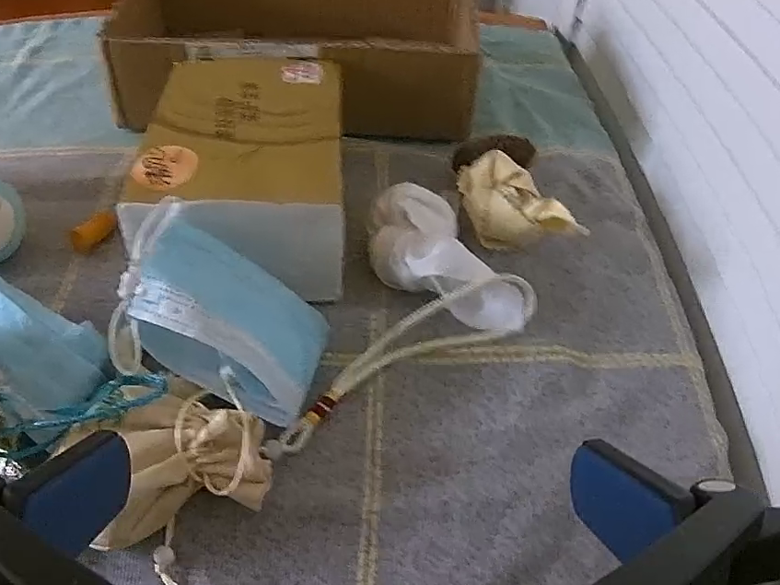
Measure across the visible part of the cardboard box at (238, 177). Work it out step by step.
True size ≈ 9.2 cm
Edge pixels: (130, 173), (340, 181)
Size in the image = sqrt((340 - 130)^2 + (181 - 173)^2) = 210 px
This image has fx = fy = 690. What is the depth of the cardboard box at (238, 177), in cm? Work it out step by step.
Depth = focal length * true size / size in the image = 690 * 9.2 / 210 = 30.2 cm
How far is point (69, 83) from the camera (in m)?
0.463
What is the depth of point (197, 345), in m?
0.259
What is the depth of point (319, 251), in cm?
29.0
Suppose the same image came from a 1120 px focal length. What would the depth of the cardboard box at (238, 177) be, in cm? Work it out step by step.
Depth = focal length * true size / size in the image = 1120 * 9.2 / 210 = 49.1 cm
